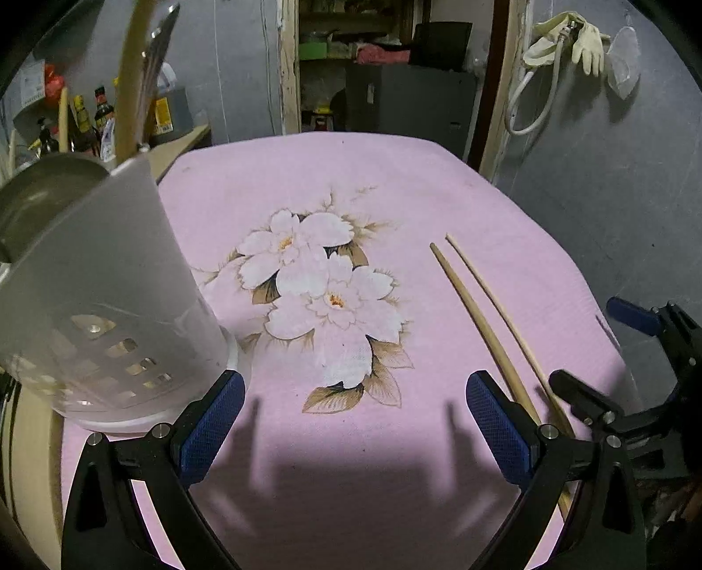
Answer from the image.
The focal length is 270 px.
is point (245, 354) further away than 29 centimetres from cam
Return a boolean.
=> false
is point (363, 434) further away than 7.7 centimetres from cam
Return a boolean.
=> true
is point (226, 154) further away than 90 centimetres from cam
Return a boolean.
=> false
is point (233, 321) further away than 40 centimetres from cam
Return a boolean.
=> false
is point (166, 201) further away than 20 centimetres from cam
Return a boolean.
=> true
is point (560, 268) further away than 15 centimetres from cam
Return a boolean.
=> true
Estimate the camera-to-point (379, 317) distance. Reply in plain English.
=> 17.2 centimetres.
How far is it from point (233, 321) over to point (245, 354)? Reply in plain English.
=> They're about 2.8 centimetres apart.
